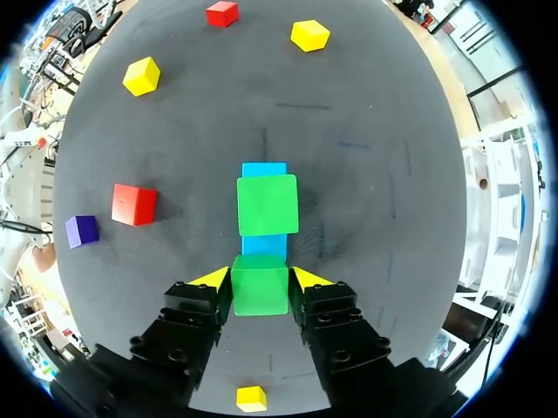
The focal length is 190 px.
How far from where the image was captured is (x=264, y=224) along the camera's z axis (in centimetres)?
9.0

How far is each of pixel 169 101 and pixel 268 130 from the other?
10.7 centimetres

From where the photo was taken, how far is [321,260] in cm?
15.0

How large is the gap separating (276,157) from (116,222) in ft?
0.565

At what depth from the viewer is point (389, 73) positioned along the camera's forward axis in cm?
15.9

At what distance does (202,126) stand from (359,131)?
14.7 centimetres

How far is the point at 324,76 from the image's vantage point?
15.4 cm

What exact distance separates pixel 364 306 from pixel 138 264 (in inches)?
9.14

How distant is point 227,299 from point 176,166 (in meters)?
0.116

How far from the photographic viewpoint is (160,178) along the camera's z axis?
0.474ft

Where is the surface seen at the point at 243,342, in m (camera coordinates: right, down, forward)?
(-0.024, 0.140, 0.144)

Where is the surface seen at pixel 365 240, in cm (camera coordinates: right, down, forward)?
(9.1, 3.5, 15.2)

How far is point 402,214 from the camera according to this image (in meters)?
0.155

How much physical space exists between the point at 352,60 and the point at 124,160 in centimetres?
28.2

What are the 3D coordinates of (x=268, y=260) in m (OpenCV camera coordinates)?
(0.000, 0.033, 0.101)

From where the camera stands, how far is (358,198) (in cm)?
15.2

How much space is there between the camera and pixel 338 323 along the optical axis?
59 millimetres

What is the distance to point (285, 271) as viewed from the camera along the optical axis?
0.090 metres
